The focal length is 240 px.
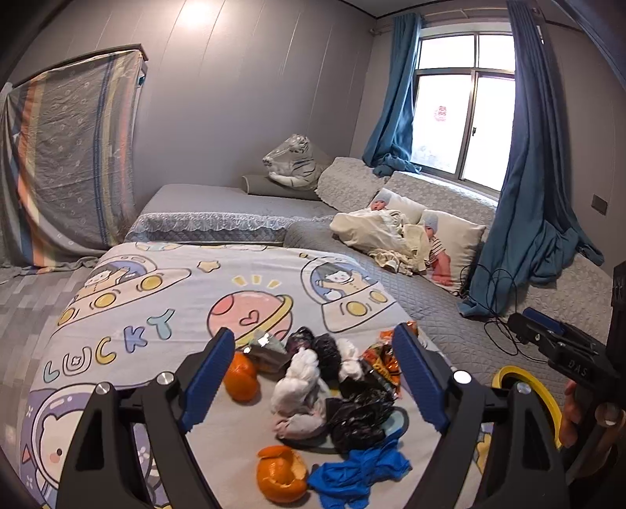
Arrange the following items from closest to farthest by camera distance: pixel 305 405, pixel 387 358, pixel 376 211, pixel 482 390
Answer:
pixel 482 390
pixel 305 405
pixel 387 358
pixel 376 211

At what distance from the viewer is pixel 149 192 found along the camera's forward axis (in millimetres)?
1779

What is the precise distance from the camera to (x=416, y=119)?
1821 millimetres

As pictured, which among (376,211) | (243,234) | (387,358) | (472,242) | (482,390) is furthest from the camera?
(243,234)

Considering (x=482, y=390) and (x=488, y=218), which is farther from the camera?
(x=488, y=218)

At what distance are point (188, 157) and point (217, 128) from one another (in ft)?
1.247

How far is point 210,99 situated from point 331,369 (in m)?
2.324

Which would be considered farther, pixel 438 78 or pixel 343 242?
pixel 438 78

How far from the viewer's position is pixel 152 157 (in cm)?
164.3

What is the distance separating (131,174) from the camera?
1363 millimetres

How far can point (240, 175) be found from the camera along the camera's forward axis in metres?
2.145

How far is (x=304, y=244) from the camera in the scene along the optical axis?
1287 millimetres

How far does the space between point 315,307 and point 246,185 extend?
5.967ft

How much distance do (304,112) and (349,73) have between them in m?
0.768

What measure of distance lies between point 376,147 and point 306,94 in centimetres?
97.0

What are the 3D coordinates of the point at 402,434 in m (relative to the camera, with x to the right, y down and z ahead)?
(0.113, 0.212, 0.235)

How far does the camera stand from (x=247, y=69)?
1624 mm

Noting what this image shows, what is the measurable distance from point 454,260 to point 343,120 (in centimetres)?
207.0

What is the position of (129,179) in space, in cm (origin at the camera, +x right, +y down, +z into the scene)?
(-140.6, -66.8, 135.5)

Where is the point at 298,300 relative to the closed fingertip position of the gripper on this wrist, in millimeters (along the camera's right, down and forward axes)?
(-29, 33, 348)

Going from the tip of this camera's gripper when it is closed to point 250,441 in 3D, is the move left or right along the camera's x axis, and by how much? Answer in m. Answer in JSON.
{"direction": "left", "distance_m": 0.068}

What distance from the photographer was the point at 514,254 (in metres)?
0.838

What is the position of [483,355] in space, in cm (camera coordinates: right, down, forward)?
(54.7, 28.5, 59.0)

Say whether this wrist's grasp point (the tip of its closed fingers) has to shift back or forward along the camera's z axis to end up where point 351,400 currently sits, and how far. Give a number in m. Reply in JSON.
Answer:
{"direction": "forward", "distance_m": 0.132}

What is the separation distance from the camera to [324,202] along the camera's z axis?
2.220 m

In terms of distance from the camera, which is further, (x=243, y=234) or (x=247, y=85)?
(x=247, y=85)

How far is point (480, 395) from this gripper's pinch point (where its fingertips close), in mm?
92
